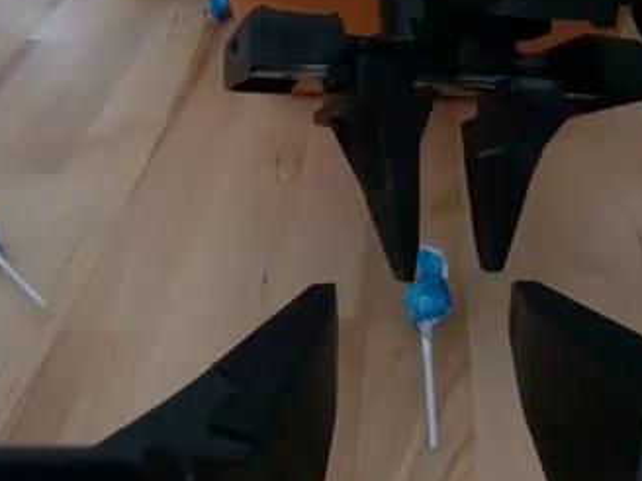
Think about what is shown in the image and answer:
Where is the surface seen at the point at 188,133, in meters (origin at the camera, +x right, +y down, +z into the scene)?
(-0.082, -0.067, 0.398)

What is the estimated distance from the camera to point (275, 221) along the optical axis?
342mm

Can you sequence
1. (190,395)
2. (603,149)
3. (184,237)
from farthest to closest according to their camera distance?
(603,149) > (184,237) > (190,395)

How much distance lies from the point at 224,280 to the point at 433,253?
10.3cm

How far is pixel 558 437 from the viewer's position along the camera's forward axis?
0.279ft

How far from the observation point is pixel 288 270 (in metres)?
0.32

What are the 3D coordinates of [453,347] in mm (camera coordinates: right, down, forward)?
(59, 48, 284)

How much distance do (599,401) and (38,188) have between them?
35.4cm

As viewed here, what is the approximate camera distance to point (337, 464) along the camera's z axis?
0.818 ft

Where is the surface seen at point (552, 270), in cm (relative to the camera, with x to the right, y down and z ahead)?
(11.7, 1.5, 31.3)

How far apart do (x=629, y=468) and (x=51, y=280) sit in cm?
30.0

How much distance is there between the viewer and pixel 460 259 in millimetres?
320

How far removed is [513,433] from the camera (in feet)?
0.84

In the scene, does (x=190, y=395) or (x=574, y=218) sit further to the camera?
(x=574, y=218)

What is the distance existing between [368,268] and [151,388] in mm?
115

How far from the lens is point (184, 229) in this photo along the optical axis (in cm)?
34.0

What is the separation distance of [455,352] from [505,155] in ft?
0.29

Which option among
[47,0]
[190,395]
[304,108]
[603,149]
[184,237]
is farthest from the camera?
[47,0]

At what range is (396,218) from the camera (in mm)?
248

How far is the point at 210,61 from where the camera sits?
0.46 meters

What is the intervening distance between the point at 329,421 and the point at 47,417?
20.9 cm

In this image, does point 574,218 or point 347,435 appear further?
point 574,218

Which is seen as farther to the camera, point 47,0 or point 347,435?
point 47,0
